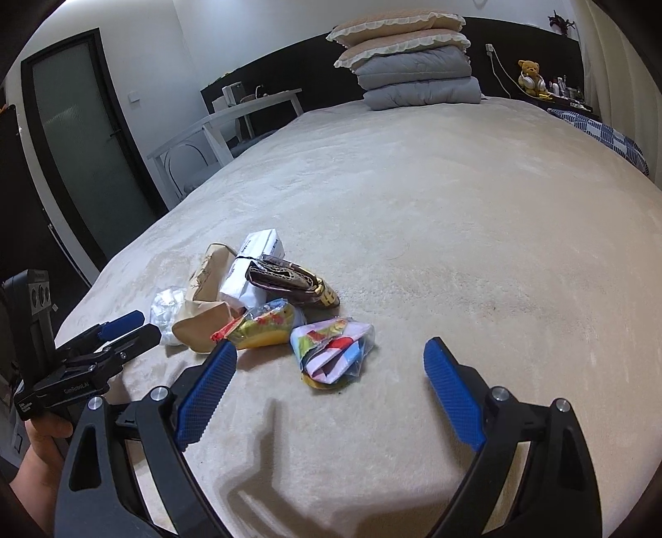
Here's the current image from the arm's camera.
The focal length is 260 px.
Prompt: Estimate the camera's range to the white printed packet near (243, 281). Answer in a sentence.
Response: As far as I can tell, the white printed packet near (243, 281) is 19.0cm from the camera.

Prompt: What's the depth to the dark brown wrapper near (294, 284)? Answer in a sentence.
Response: From the lens, the dark brown wrapper near (294, 284) is about 16.4cm away.

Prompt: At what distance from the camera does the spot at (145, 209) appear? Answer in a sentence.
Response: The spot at (145, 209) has a depth from the camera of 143.4cm.

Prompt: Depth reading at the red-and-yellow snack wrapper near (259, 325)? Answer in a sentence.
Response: The red-and-yellow snack wrapper near (259, 325) sits 16.0cm from the camera.

